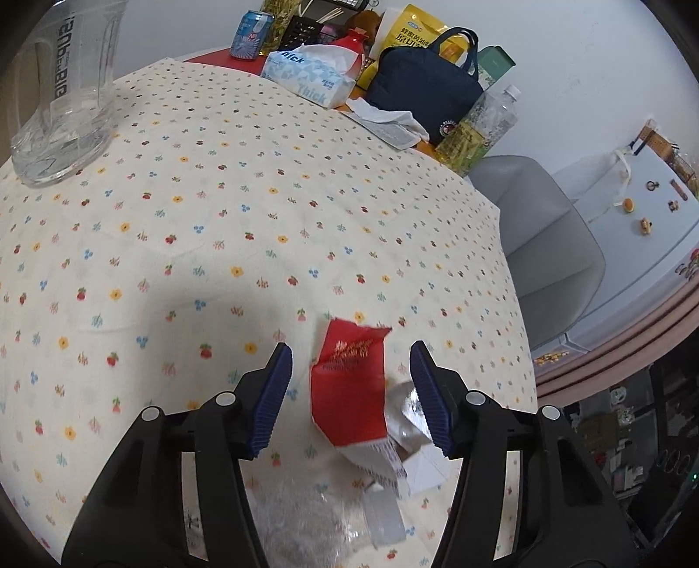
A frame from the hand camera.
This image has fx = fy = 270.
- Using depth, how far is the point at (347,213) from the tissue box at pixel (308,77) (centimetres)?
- It's about 26.5 cm.
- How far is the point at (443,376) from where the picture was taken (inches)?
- 3.5 in from the camera.
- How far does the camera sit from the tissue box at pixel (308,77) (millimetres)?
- The tissue box at pixel (308,77) sits about 320 mm away.
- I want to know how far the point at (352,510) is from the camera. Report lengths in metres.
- That's 0.112 m.
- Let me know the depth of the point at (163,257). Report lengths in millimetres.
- That's 139 mm.
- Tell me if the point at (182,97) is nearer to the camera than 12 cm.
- No
